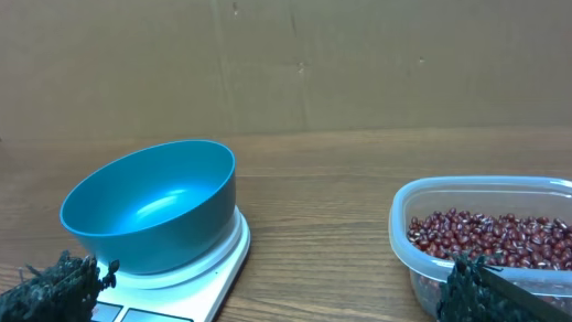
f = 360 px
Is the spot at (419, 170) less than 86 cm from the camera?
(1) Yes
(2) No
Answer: (1) Yes
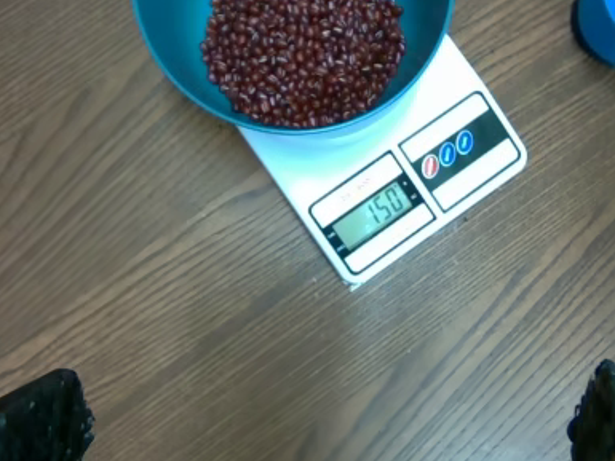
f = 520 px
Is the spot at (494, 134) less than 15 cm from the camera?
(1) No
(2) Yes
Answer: (1) No
